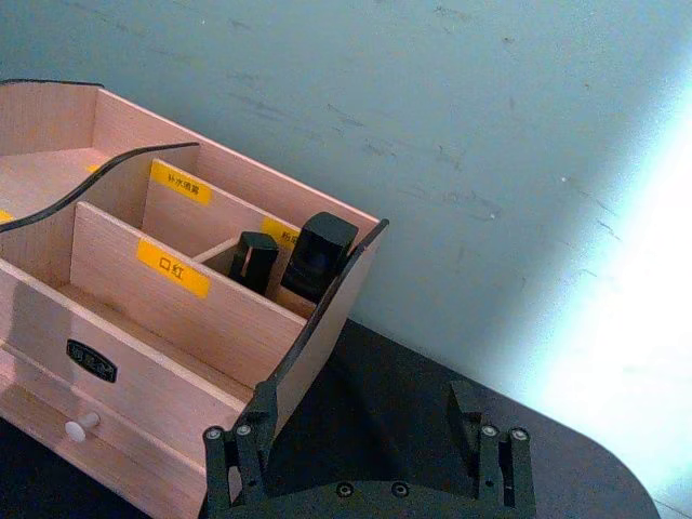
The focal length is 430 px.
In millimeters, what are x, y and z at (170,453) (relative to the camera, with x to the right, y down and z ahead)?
(-84, 94, 205)

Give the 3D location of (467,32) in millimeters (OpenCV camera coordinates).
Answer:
(99, -180, 335)

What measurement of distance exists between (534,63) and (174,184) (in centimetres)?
28.8

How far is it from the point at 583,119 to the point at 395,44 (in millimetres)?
163

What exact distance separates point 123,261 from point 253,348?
0.314 feet

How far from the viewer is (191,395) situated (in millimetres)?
189

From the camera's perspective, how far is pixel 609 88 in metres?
0.323

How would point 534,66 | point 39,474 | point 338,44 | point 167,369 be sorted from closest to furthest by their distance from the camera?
point 167,369, point 39,474, point 534,66, point 338,44

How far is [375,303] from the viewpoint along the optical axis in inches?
17.58

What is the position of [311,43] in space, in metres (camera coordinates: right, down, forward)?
(-0.027, -0.189, 0.371)

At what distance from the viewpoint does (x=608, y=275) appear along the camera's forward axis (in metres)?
0.374

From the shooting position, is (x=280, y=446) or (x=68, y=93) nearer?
(x=280, y=446)

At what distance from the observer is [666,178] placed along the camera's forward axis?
1.098 feet

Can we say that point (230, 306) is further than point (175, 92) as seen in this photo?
No

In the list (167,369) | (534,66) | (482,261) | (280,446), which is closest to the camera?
(167,369)

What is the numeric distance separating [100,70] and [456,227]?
39.9 cm

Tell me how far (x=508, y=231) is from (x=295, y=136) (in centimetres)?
21.6

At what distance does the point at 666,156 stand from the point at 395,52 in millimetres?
230

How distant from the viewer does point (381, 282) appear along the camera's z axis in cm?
43.6

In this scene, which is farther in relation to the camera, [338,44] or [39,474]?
[338,44]

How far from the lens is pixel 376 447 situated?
305 mm

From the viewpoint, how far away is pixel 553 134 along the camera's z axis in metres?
0.345

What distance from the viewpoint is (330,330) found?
28.7 cm
